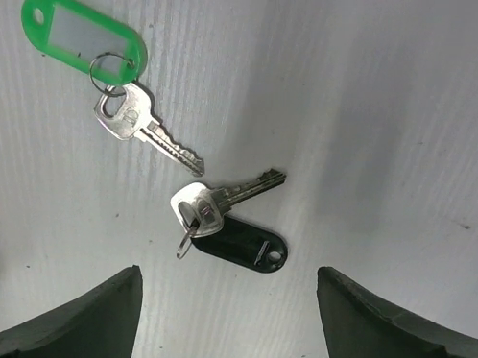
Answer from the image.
Q1. If a loop walks image rows from top to bottom, which of the small silver metal key seen at (132, 120) or the oblong black plastic tag seen at (241, 244) does it hit first?
A1. the small silver metal key

Q2. For someone opposite the camera, to bring the oblong black plastic tag seen at (241, 244) closer to the small silver metal key seen at (132, 120), should I say move it to your left or right?
A2. right

Q3. Shifting my gaze from the oblong black plastic tag seen at (241, 244) to the green-tagged key seen at (68, 31) in this shot, do my eyes move right or left?
A3. left

Q4. Would you agree or disagree with calling it a mistake to say the small silver metal key seen at (132, 120) is left of the gripper from the camera's view?
A4. disagree

Q5. If you faced the camera, which of your ears, right or left, would be farther from the green-tagged key seen at (68, 31)?
A5. left

Q6. If the photo were read like a map with north at the top, which of the oblong black plastic tag seen at (241, 244) or the green-tagged key seen at (68, 31) would be further south?
A6. the oblong black plastic tag

